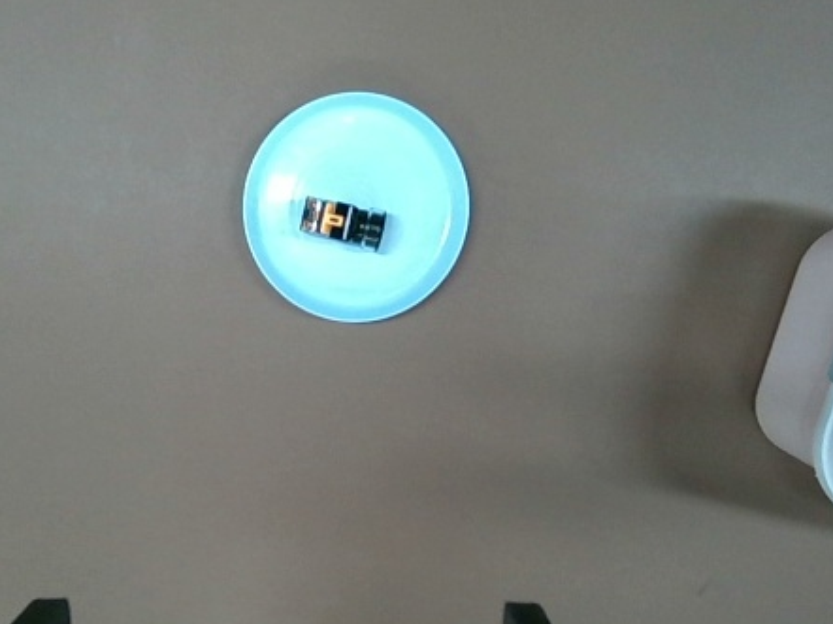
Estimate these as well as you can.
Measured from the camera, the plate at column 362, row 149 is 60 centimetres away.
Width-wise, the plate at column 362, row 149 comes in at 18 centimetres.
